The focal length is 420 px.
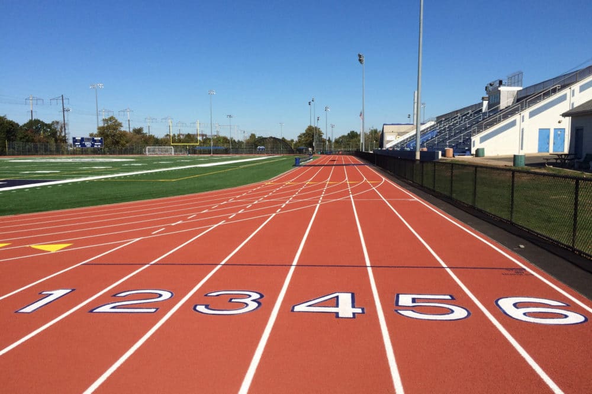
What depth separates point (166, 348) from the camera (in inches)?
186

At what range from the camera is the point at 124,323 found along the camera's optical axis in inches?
213

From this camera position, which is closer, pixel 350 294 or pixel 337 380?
pixel 337 380

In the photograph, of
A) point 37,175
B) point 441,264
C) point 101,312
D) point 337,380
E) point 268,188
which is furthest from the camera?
point 37,175

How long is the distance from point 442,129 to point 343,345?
6316cm

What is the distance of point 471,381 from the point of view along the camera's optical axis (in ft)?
13.1

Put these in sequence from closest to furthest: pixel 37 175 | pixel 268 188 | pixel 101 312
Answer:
1. pixel 101 312
2. pixel 268 188
3. pixel 37 175

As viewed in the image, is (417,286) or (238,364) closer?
(238,364)

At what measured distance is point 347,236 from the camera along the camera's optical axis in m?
10.5

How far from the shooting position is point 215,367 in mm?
4297

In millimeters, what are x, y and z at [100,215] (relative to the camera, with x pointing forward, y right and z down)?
(14008, -6482, 598)

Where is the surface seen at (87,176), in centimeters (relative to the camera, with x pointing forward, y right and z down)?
(3095, -1528, -150)

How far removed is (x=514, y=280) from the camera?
693 cm

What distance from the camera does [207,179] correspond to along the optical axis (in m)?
28.1

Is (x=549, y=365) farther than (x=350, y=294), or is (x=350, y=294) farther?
(x=350, y=294)

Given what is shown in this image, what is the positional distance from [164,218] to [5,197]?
1048 cm

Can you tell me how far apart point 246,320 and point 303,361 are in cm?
128

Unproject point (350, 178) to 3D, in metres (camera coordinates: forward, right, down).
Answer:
(28.77, 3.69, -1.27)

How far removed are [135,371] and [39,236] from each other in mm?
8378

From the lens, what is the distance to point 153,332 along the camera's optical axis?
515 cm

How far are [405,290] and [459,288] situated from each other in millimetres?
866

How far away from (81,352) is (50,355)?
313mm

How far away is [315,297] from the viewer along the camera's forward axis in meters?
6.27
